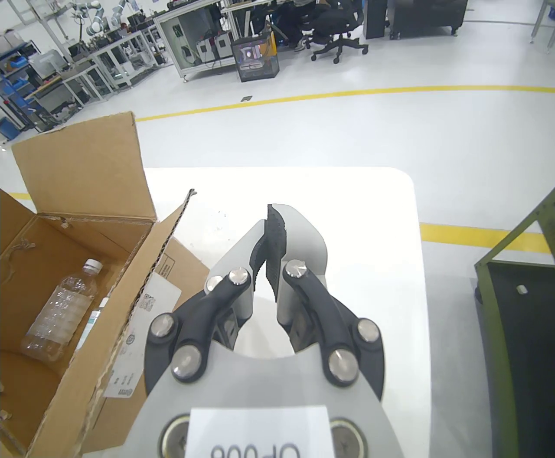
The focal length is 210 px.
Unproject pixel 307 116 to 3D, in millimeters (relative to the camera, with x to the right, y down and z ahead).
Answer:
(344, -936, 1793)

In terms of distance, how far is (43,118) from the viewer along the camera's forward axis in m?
3.735

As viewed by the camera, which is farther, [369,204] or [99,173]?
[369,204]

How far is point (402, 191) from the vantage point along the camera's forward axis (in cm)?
37.2

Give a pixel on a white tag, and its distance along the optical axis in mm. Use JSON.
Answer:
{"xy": [259, 433], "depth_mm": 46}

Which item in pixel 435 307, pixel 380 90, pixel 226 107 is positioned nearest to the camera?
pixel 435 307

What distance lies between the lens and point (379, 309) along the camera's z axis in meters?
0.273

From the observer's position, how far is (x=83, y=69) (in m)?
3.702

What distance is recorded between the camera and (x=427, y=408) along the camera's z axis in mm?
201

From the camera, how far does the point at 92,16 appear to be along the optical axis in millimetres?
3461

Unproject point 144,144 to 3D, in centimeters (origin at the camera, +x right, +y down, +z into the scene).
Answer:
(-132.4, -84.1, 220.4)

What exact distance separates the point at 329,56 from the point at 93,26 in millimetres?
4424

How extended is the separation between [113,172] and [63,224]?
0.652ft

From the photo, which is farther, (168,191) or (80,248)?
(168,191)

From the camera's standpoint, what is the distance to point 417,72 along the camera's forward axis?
183.5 centimetres

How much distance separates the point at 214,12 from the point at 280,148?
291.6 cm

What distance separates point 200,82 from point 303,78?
5.466 ft

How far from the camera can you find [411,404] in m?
0.208
